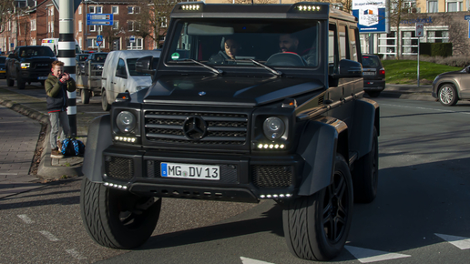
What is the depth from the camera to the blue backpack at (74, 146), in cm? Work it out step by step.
Opposite edges: (61, 147), (84, 147)
Physical size parallel to the image plane: about 33.6 cm
Apparent size = 84 - 61 = 23 px
Focal length: about 620 px
Depth = focal length * physical size / apparent size = 620 * 33.6 / 23 = 905.7 cm
